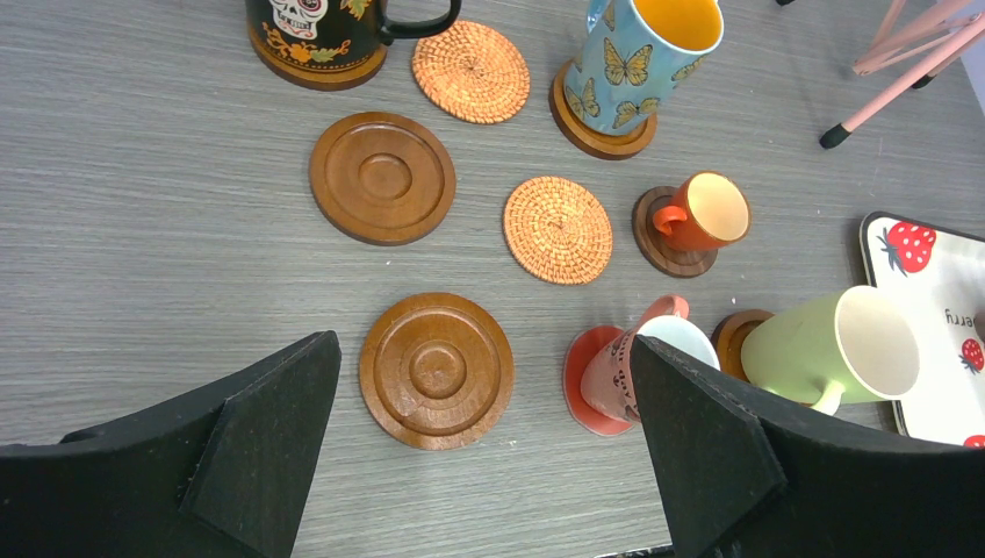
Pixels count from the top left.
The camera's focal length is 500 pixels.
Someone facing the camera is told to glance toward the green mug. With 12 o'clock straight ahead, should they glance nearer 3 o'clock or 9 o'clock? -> 9 o'clock
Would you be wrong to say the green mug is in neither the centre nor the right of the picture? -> Yes
